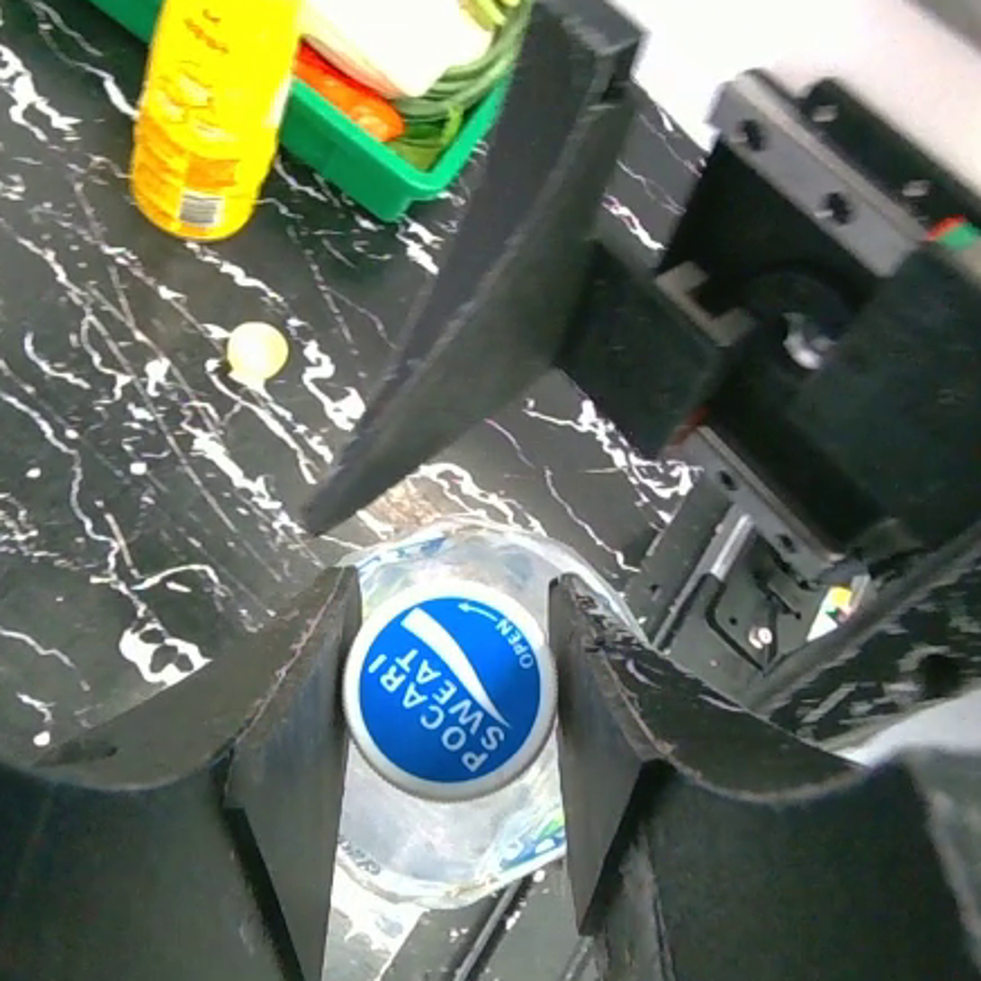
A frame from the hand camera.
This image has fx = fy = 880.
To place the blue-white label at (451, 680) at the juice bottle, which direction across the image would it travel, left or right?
left
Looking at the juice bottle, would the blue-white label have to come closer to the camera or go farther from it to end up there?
farther
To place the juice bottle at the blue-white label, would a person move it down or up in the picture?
down
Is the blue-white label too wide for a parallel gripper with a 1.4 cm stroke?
yes
